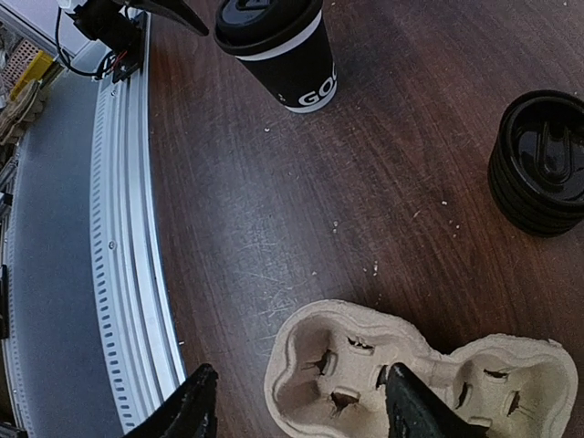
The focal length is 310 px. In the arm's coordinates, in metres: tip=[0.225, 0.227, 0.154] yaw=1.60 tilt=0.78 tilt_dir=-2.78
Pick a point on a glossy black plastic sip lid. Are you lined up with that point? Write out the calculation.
Glossy black plastic sip lid: pixel (536, 166)
Where the gripper would land, going straight down: (357, 343)
Gap right in the image ≈ 0.139 m
Gap up in the image ≈ 0.103 m
Image right, in the arm's axes = (cos(yaw), sin(yaw)) = (cos(1.60), sin(1.60)) = (-0.029, 1.000)
Image up, in the arm's axes = (-sin(yaw), cos(yaw)) = (-1.000, -0.029)
Move = gap right × image right + gap up × image up = 0.139 × (-0.029, 1.000) + 0.103 × (-1.000, -0.029) = (-0.107, 0.136) m
Target = tip + move = (0.225, 0.227) + (-0.107, 0.136) = (0.118, 0.363) m
Length of the move = √((-0.107)² + 0.136²) = 0.173 m
Lined up (within 0.02 m)? 0.173 ≥ 0.02, so no
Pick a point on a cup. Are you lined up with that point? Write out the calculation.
Cup: pixel (276, 36)
Where the gripper would land, going straight down: (357, 343)
Gap right in the image ≈ -0.022 m
Gap up in the image ≈ 0.197 m
Image right, in the arm's axes = (cos(yaw), sin(yaw)) = (cos(1.60), sin(1.60)) = (-0.029, 1.000)
Image up, in the arm's axes = (-sin(yaw), cos(yaw)) = (-1.000, -0.029)
Move = gap right × image right + gap up × image up = -0.022 × (-0.029, 1.000) + 0.197 × (-1.000, -0.029) = (-0.196, -0.028) m
Target = tip + move = (0.225, 0.227) + (-0.196, -0.028) = (0.029, 0.199) m
Length of the move = √((-0.196)² + (-0.028)²) = 0.198 m
Lined up (within 0.02 m)? 0.198 ≥ 0.02, so no
